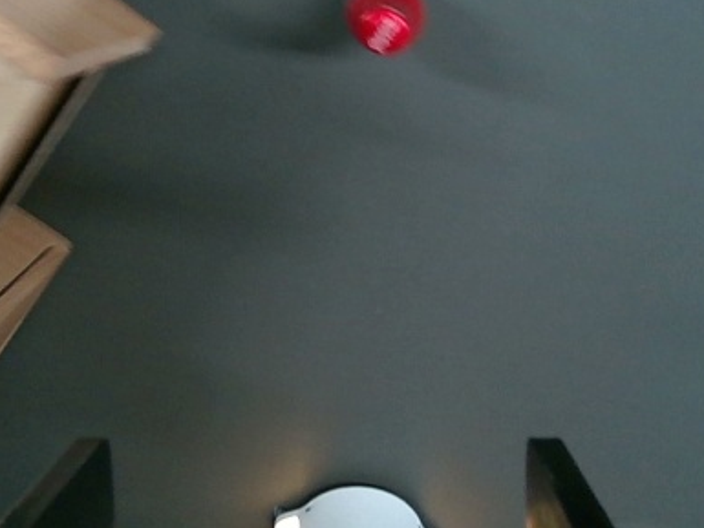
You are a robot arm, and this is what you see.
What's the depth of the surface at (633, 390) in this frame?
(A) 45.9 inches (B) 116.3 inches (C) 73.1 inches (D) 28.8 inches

(D) 28.8 inches

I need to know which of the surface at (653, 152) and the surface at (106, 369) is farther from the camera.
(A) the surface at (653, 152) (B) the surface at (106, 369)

(B) the surface at (106, 369)

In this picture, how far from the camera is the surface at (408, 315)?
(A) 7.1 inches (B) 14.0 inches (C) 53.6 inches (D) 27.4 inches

(D) 27.4 inches

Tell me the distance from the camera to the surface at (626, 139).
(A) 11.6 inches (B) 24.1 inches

(B) 24.1 inches

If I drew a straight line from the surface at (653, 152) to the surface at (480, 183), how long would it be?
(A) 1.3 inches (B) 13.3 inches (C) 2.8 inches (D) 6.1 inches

(D) 6.1 inches

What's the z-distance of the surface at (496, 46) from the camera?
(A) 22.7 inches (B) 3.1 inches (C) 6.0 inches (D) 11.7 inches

(A) 22.7 inches

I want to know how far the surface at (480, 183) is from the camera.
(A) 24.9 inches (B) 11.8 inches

(A) 24.9 inches

